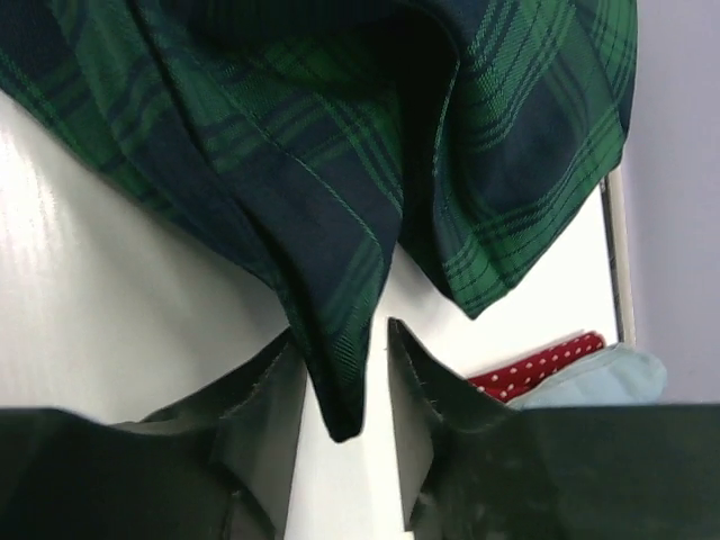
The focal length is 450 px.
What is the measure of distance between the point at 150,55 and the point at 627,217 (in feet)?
1.62

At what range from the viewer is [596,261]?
1.309 feet

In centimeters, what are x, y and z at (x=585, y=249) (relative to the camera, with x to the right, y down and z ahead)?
(19.4, -2.1, 38.5)

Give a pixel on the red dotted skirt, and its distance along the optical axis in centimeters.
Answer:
[540,366], 28.0 centimeters

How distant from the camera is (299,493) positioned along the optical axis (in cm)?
9.8

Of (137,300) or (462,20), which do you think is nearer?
(462,20)

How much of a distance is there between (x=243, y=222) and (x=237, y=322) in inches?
2.70

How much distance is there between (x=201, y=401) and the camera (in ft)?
0.27

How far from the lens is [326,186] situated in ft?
0.41

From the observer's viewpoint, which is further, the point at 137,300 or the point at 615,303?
the point at 615,303

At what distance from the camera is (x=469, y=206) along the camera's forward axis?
15.6cm

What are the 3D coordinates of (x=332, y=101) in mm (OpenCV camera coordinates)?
(-9, -50, 129)

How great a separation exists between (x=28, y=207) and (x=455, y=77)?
5.07 inches

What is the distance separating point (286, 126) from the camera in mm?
121

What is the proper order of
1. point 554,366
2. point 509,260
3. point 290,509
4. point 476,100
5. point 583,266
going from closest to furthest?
point 290,509 → point 476,100 → point 509,260 → point 554,366 → point 583,266

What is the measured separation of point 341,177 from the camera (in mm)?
130

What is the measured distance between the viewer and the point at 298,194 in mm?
120

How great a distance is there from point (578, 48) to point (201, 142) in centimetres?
11.7
